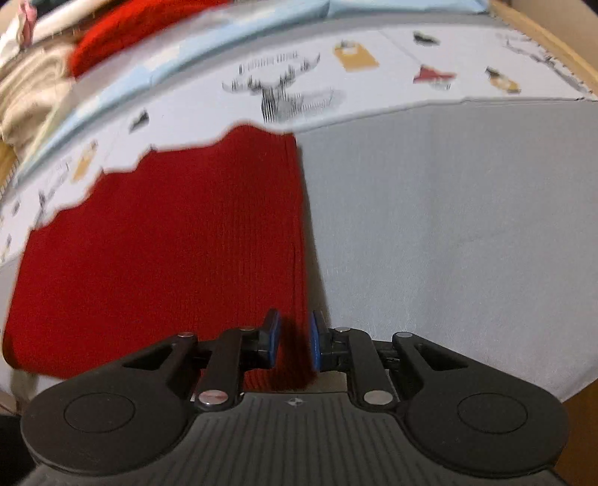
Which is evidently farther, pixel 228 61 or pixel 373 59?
pixel 228 61

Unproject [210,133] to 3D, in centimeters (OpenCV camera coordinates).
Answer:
(-13.0, -17.8, 38.4)

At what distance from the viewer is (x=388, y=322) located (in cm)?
21.2

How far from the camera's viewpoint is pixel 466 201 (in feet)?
0.788

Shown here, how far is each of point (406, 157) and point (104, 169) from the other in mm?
524

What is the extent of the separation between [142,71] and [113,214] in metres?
0.651

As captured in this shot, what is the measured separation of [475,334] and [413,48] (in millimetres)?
495

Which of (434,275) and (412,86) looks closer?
(434,275)

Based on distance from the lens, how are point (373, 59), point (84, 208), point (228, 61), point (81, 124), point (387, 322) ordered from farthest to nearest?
point (81, 124) > point (228, 61) > point (373, 59) > point (84, 208) > point (387, 322)

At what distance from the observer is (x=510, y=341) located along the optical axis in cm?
17.4

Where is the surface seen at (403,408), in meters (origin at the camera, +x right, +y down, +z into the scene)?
(0.025, 0.036, 0.054)

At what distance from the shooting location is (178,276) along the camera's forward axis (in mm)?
210

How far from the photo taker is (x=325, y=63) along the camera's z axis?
16.00 inches

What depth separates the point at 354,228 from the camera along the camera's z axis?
25.7 cm

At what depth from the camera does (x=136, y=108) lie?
0.528m

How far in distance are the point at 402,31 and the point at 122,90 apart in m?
0.752

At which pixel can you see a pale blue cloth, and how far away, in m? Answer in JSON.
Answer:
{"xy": [215, 37], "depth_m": 0.581}

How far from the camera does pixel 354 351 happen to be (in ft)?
0.273
